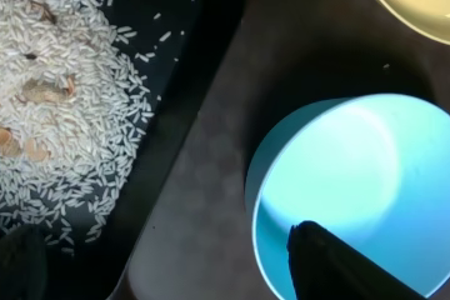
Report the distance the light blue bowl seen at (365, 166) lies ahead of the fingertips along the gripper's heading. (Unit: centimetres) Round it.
13
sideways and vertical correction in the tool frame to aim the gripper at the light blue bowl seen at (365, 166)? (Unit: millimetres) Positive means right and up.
(119, -68)
